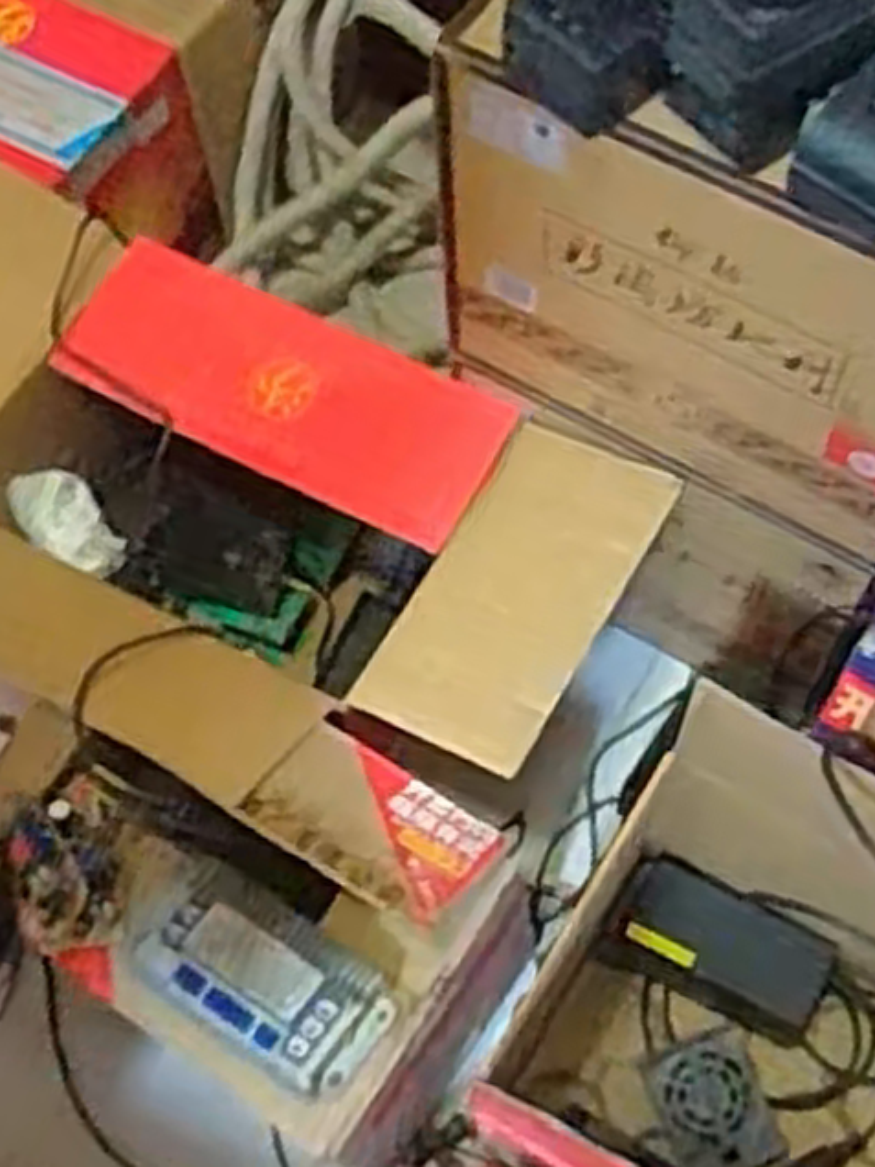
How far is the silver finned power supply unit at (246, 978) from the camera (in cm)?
94.7
